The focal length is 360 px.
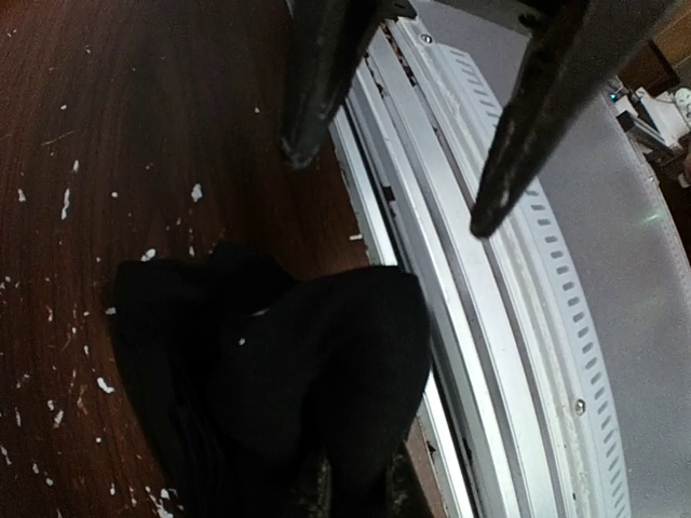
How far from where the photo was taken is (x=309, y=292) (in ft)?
0.299

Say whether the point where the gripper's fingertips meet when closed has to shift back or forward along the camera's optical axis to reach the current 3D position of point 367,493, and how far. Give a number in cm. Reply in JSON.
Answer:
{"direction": "back", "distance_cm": 2.5}

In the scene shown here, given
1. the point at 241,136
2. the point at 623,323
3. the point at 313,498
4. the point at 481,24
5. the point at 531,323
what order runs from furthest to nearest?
the point at 481,24 > the point at 623,323 > the point at 531,323 > the point at 241,136 > the point at 313,498

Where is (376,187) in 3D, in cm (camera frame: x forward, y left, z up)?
(17.7, -1.0, 4.1)

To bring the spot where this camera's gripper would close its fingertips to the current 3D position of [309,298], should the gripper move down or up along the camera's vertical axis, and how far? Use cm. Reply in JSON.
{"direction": "up", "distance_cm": 4.5}

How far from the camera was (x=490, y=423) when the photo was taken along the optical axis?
15.6 centimetres

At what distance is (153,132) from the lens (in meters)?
0.129

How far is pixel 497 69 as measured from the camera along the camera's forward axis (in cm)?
28.1

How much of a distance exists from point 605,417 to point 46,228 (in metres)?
0.318

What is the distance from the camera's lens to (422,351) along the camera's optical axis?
0.089m

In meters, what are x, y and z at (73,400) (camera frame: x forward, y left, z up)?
(0.088, 0.091, -0.043)

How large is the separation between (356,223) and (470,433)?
0.114 meters

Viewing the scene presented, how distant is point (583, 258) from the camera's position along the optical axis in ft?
0.772

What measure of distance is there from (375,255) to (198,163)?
0.085 metres

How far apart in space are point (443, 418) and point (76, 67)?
0.819ft

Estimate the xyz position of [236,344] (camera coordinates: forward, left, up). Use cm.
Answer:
(8.8, 3.0, -1.9)

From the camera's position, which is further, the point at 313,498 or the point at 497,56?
the point at 497,56

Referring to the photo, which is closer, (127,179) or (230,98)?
(127,179)

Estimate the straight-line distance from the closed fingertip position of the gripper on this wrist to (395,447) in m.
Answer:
0.019

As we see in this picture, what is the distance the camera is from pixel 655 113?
552 millimetres

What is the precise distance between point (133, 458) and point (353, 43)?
0.450 feet

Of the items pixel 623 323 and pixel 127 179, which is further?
pixel 623 323

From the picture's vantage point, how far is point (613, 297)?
9.56 inches

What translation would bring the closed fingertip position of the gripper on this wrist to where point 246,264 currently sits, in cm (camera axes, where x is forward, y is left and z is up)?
(2.6, 3.8, 5.4)

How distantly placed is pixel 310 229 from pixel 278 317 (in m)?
0.065

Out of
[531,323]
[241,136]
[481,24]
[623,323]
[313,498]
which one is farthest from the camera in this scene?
[481,24]

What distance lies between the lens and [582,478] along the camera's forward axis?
0.168m
